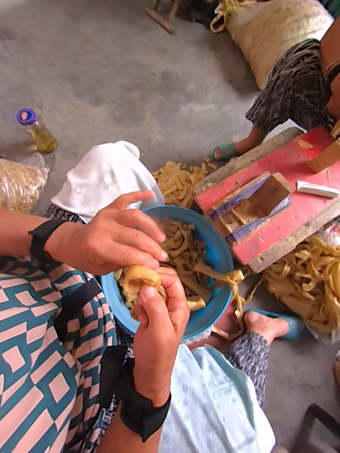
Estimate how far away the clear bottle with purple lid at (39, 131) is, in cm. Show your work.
Edges: (21, 109), (52, 151)
Real span ≈ 23.5 cm
Apparent span = √((52 − 21)² + (151 − 109)²) = 52 px
Focal length ≈ 190 px
Distance from the camera = focal length × real span / apparent span = 190 × 23.5 / 52 = 85.9 cm
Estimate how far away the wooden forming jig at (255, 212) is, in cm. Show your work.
Edges: (216, 229), (286, 180)
Real span ≈ 16.1 cm
Apparent span = √((286 − 216)² + (229 − 180)²) = 85 px
Distance from the camera = focal length × real span / apparent span = 190 × 16.1 / 85 = 36.0 cm
